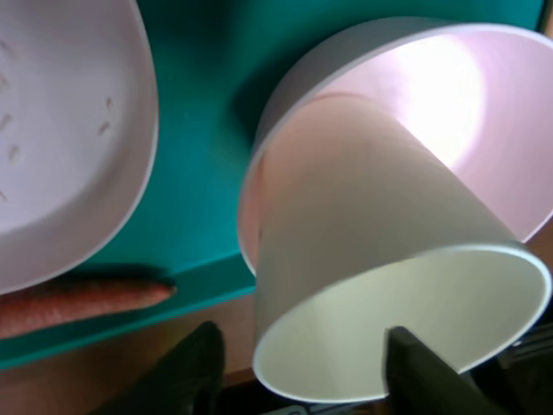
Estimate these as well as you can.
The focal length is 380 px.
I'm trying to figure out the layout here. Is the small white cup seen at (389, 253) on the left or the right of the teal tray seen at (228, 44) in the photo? right
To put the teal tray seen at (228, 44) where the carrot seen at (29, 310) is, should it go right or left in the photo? left
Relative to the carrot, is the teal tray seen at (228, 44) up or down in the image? up
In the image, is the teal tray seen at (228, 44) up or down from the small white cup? up
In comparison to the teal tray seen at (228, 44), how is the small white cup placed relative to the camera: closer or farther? closer
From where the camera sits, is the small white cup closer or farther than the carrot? closer
